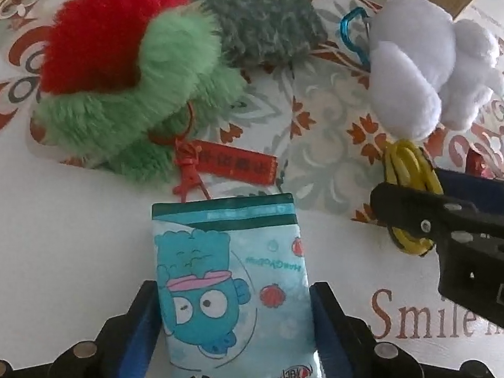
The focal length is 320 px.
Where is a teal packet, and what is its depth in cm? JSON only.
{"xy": [231, 266], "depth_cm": 10.7}
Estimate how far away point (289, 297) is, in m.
0.106
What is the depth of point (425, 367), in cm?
6.9
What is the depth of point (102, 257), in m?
0.126
